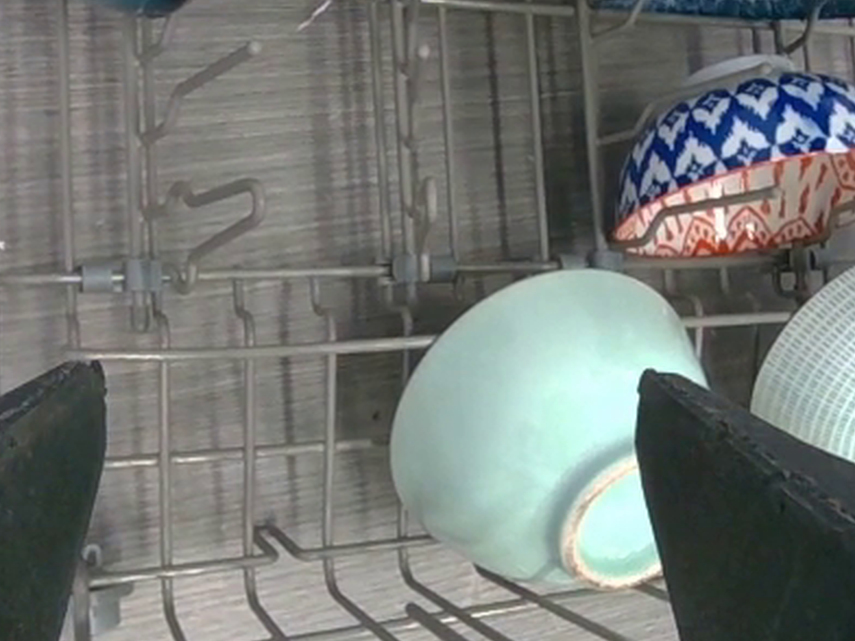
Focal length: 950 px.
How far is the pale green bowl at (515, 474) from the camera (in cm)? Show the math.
Physical size ~ 10.3 cm
Opposite edges: (505, 576), (583, 270)
Apparent size = sqrt((583 - 505)**2 + (576 - 270)**2) = 316 px
Depth = focal length * physical size / apparent size = 950 * 10.3 / 316 = 31.0 cm
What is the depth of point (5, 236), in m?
0.353
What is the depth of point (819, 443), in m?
0.356
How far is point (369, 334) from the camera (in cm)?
39.5
